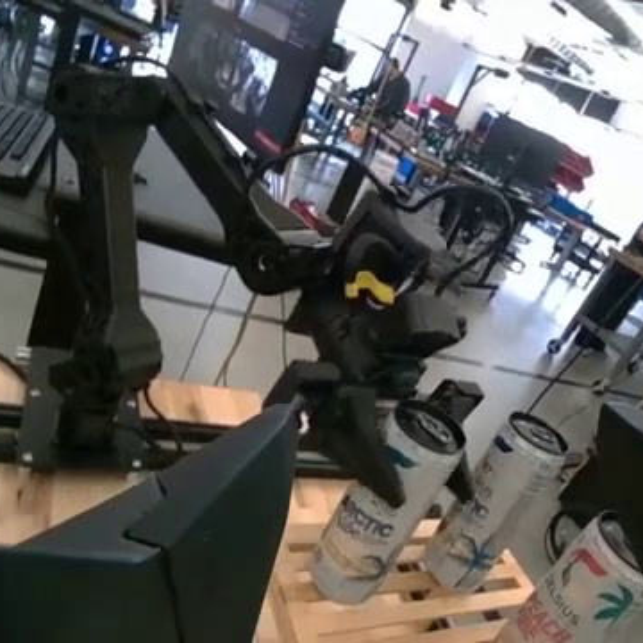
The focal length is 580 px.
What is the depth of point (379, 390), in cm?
41.4
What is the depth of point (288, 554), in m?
0.45
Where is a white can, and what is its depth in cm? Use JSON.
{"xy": [588, 599], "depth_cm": 37.0}
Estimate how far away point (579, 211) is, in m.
4.81
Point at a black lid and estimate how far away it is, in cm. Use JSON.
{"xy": [536, 431], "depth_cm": 46.1}
